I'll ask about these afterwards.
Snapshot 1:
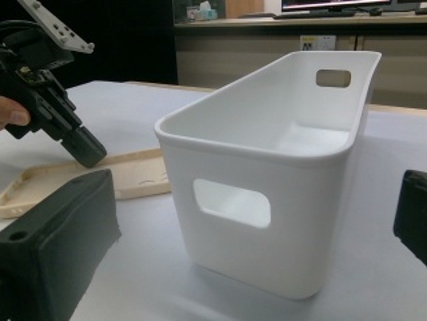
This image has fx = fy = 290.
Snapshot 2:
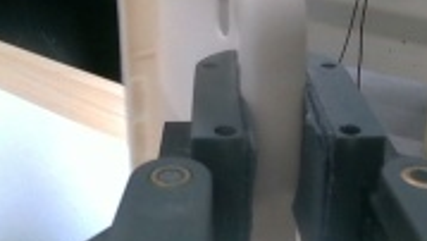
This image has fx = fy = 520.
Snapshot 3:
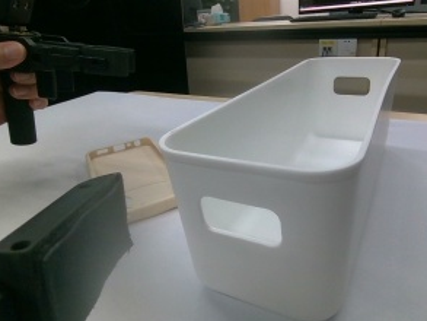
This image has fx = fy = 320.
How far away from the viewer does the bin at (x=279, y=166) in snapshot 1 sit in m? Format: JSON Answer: {"result_m": 0.113}
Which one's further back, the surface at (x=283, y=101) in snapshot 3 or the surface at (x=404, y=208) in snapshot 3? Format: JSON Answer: {"result": "surface at (x=283, y=101) in snapshot 3"}
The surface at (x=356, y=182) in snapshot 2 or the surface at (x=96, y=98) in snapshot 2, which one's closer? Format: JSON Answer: {"result": "surface at (x=356, y=182) in snapshot 2"}
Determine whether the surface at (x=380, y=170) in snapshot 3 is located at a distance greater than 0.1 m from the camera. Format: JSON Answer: {"result": true}
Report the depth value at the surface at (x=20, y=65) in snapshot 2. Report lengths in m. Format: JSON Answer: {"result_m": 0.596}
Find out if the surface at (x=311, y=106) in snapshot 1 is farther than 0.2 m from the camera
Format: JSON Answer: {"result": true}
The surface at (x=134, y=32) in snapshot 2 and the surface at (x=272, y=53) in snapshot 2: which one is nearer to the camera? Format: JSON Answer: {"result": "surface at (x=272, y=53) in snapshot 2"}
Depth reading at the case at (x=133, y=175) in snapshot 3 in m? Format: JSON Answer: {"result_m": 0.353}
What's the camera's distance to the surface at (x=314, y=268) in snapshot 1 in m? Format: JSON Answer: {"result_m": 0.143}
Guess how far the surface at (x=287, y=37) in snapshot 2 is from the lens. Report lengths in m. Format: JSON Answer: {"result_m": 0.086}
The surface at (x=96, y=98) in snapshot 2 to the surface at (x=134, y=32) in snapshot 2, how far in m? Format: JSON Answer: {"result_m": 0.338}
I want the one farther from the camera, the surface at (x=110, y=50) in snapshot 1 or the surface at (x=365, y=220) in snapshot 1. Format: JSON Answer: {"result": "surface at (x=110, y=50) in snapshot 1"}
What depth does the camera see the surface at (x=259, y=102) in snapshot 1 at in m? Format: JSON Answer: {"result_m": 0.268}
